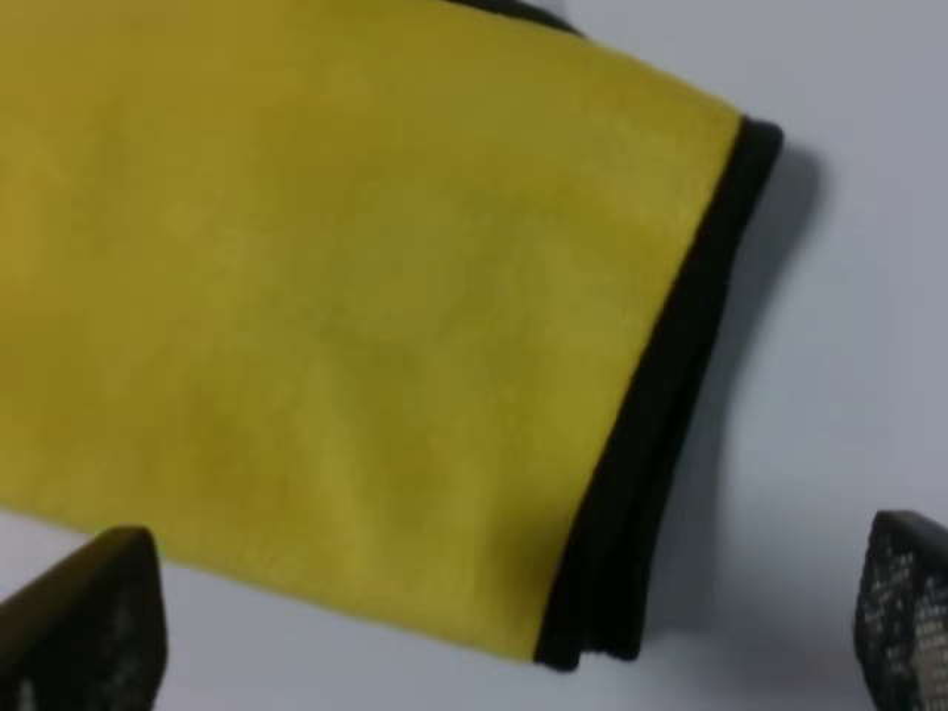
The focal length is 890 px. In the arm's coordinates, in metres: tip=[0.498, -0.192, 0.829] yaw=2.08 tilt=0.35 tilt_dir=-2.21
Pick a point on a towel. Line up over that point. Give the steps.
Towel: at (342, 296)
Going straight down, the gripper lands at: (539, 481)
Error right in the image ≈ -0.043 m
Error up in the image ≈ 0.039 m
Image right, in the arm's axes = (cos(yaw), sin(yaw)) = (cos(2.08), sin(2.08)) = (-0.487, 0.873)
Image up, in the arm's axes = (-sin(yaw), cos(yaw)) = (-0.873, -0.487)
Move = error right × image right + error up × image up = -0.043 × (-0.487, 0.873) + 0.039 × (-0.873, -0.487) = (-0.013, -0.057) m
Goal = tip + move = (0.498, -0.192) + (-0.013, -0.057) = (0.485, -0.249) m
Distance to move = √((-0.013)² + (-0.057)²) = 0.058 m
Lined up already (within 0.02 m)? 0.058 ≥ 0.02, so no
